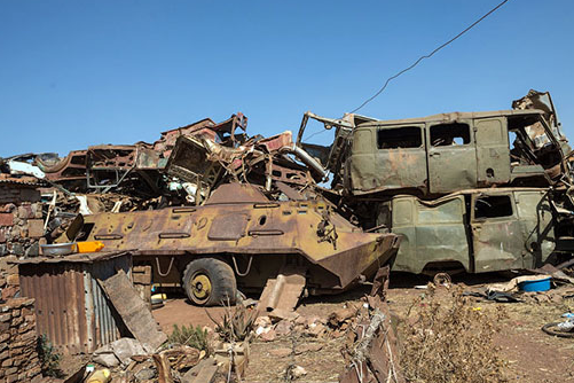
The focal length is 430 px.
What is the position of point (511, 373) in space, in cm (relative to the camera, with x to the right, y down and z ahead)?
(247, 200, 453)

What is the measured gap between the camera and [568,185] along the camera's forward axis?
869 cm

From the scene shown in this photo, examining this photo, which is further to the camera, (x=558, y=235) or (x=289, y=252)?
(x=558, y=235)

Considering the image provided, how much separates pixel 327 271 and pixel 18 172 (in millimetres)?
13489

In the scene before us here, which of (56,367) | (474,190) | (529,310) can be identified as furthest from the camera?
(474,190)

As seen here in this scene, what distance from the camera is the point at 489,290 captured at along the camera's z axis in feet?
27.3

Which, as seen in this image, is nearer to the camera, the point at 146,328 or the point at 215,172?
the point at 146,328

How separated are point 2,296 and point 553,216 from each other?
9.98m

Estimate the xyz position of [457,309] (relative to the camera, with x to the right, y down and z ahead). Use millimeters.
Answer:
(1623, 1117, 3983)

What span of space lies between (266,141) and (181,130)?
150 inches

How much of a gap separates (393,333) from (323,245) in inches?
145

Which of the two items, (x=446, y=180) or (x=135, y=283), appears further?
(x=446, y=180)

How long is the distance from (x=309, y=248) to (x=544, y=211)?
17.0 ft

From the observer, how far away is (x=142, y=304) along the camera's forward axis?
681 cm

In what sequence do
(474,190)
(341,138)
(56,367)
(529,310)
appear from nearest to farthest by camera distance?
(56,367)
(529,310)
(474,190)
(341,138)

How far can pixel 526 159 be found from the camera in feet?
34.9

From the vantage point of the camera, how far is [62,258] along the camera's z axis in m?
6.46

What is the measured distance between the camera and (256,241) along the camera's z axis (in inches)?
331

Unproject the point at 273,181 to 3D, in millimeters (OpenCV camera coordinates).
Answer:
(-417, -304, 14061)

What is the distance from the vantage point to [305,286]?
823 cm

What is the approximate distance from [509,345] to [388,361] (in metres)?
3.08

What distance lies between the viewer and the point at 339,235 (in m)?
8.05

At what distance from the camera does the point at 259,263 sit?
870 centimetres
